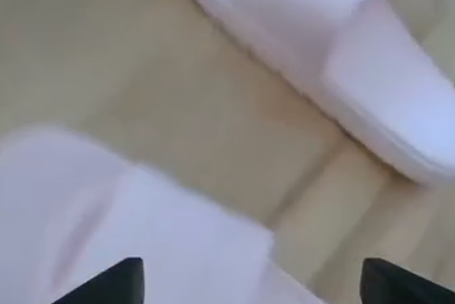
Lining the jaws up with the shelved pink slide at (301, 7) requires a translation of 1 inch to the right and 3 inches up.
